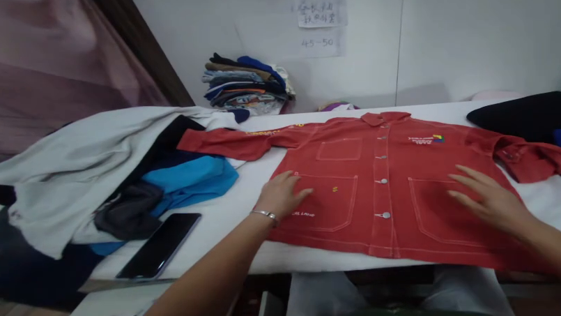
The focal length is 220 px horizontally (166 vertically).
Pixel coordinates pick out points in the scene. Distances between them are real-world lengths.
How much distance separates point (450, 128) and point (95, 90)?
5.947 ft

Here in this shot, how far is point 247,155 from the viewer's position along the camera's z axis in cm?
75.0

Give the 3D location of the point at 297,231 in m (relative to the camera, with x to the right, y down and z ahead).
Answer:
(0.041, 0.196, 0.472)

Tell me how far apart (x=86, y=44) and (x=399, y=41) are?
1820 millimetres

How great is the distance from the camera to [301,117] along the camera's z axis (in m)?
0.99

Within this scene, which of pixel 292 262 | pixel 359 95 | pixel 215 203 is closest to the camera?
pixel 292 262

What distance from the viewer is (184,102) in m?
2.30

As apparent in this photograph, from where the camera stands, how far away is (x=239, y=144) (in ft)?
2.48

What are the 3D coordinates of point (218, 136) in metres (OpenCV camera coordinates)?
(-0.187, -0.097, 0.760)

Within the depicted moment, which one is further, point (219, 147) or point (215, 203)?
point (219, 147)

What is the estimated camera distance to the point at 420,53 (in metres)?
1.21

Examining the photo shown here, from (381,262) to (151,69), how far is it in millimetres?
2337

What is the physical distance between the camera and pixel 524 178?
408 mm

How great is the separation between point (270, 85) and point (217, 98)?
33.0 centimetres

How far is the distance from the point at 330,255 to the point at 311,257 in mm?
35

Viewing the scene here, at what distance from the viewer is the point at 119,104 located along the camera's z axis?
1.76m

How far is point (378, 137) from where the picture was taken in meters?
0.69

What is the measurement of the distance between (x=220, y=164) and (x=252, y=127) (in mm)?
363

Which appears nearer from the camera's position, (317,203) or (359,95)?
(317,203)

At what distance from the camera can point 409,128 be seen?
27.39 inches

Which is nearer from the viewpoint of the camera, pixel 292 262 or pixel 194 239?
pixel 292 262

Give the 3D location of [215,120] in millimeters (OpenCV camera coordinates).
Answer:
(-215, -181, 818)

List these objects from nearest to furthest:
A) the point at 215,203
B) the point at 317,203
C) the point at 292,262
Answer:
the point at 292,262 < the point at 317,203 < the point at 215,203
